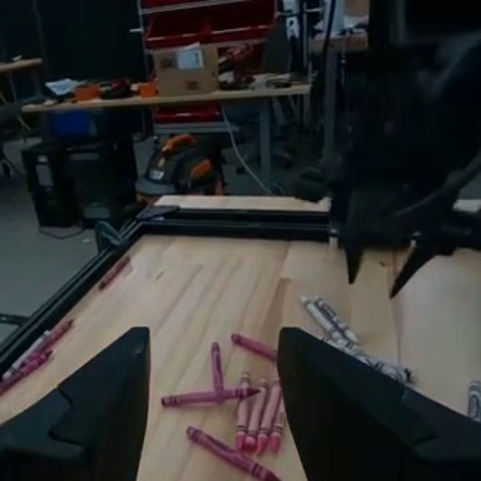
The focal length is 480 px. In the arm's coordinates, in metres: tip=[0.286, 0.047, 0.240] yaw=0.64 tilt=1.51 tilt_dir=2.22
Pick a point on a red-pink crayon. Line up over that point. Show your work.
Red-pink crayon: pixel (221, 449)
Spot straight below the gripper: below the picture
Offset right in the picture ≈ 0.001 m
Offset up in the picture ≈ 0.204 m
Picture right, in the arm's axes = (cos(yaw), sin(yaw)) = (cos(0.64), sin(0.64)) = (0.802, 0.597)
Picture up, in the arm's axes = (-sin(yaw), cos(yaw)) = (-0.597, 0.802)
Move = offset right × picture right + offset up × picture up = 0.001 × (0.802, 0.597) + 0.204 × (-0.597, 0.802) = (-0.121, 0.164) m
Target = tip + move = (0.286, 0.047) + (-0.121, 0.164) = (0.165, 0.211) m
Length of the move = √((-0.121)² + 0.164²) = 0.204 m
Lined up already (within 0.02 m)? 0.204 ≥ 0.02, so no
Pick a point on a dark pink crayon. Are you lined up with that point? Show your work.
Dark pink crayon: pixel (197, 397)
Spot straight below the gripper: below the picture
Offset right in the picture ≈ -0.017 m
Offset up in the picture ≈ 0.264 m
Picture right, in the arm's axes = (cos(yaw), sin(yaw)) = (cos(0.64), sin(0.64)) = (0.802, 0.597)
Picture up, in the arm's axes = (-sin(yaw), cos(yaw)) = (-0.597, 0.802)
Move = offset right × picture right + offset up × picture up = -0.017 × (0.802, 0.597) + 0.264 × (-0.597, 0.802) = (-0.171, 0.202) m
Target = tip + move = (0.286, 0.047) + (-0.171, 0.202) = (0.115, 0.249) m
Length of the move = √((-0.171)² + 0.202²) = 0.265 m
Lined up (within 0.02 m)? 0.265 ≥ 0.02, so no
